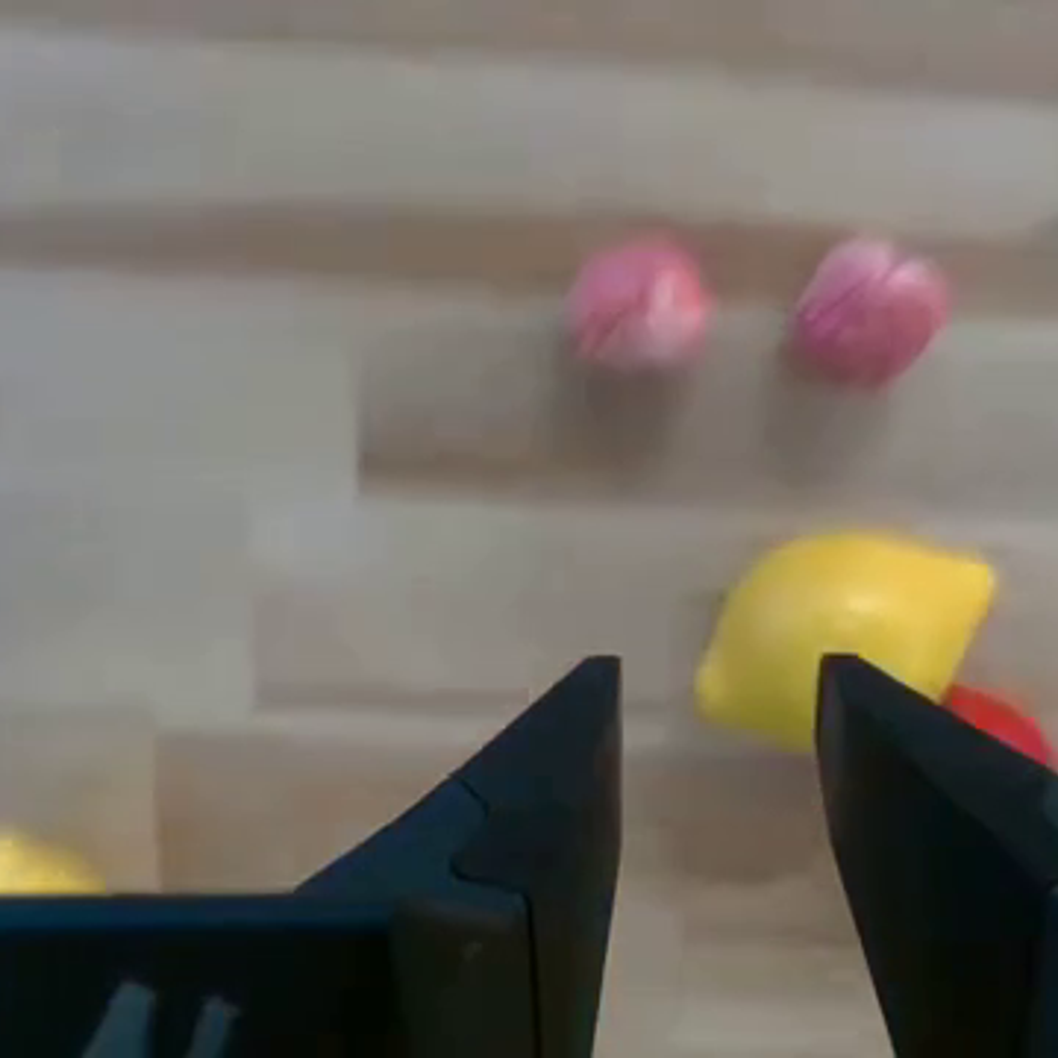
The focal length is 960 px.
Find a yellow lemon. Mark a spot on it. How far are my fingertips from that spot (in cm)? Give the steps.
Where the fingertips would meet: pixel (730, 695), depth ≈ 10.9 cm
Yellow lemon: pixel (880, 598), depth ≈ 17.9 cm
Ahead = object depth − fingertip depth = 17.9 − 10.9 = 7.0 cm
Right of the fingertips ≈ 3.5 cm
Down from the fingertips ≈ -0.6 cm
Total distance = √(ahead² + right² + down²) = √(7.0² + 3.5² + (-0.6)²) = 7.8 cm
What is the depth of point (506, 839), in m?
0.065
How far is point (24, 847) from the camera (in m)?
0.202
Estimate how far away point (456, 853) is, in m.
0.063
